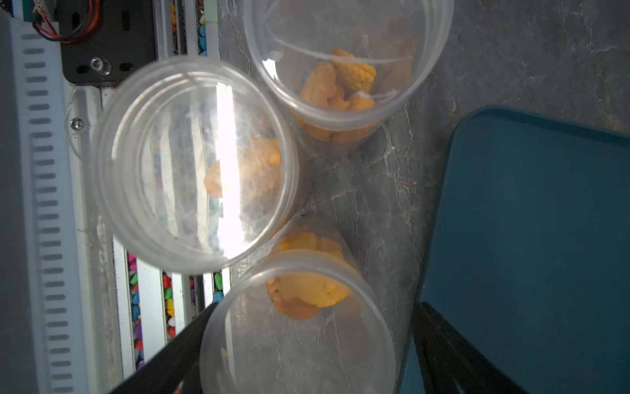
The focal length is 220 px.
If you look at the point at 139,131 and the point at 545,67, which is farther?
the point at 545,67

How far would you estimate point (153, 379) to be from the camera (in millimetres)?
62

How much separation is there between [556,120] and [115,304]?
40.6 cm

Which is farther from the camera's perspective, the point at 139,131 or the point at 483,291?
the point at 483,291

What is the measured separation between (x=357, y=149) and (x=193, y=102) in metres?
0.141

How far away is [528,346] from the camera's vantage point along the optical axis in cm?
19.3

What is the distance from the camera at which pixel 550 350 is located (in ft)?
0.633

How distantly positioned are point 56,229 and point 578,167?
0.453 meters

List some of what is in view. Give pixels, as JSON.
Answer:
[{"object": "jars", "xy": [191, 163]}]

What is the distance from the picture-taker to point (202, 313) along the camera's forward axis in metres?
0.088

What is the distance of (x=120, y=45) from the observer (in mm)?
183

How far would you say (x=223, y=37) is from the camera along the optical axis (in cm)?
19.1

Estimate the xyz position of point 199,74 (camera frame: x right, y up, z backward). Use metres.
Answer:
(-0.037, 0.035, -0.070)

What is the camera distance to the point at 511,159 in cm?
19.0

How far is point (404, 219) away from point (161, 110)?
0.595 ft

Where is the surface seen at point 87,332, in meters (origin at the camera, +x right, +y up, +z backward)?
(-0.199, -0.114, -0.191)

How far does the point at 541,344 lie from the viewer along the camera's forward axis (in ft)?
0.633

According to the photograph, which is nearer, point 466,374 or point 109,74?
point 466,374
